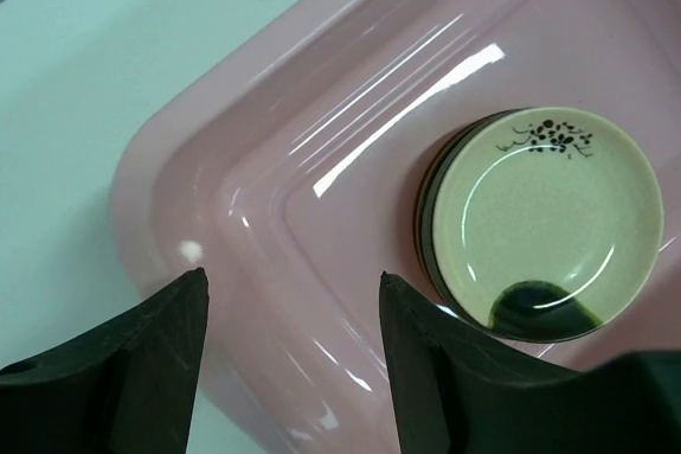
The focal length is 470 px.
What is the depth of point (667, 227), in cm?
35.7
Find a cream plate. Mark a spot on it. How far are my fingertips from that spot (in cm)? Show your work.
Where the fingertips would meet: pixel (296, 283), depth ≈ 14.9 cm
Cream plate: pixel (548, 217), depth ≈ 30.2 cm
Forward = object depth - fingertip depth = 30.2 - 14.9 = 15.3 cm
Right of the fingertips ≈ 15.9 cm
Down from the fingertips ≈ -2.4 cm
Straight-line distance = √(forward² + right² + down²) = √(15.3² + 15.9² + (-2.4)²) = 22.2 cm
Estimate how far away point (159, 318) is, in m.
0.10
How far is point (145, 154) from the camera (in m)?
0.17
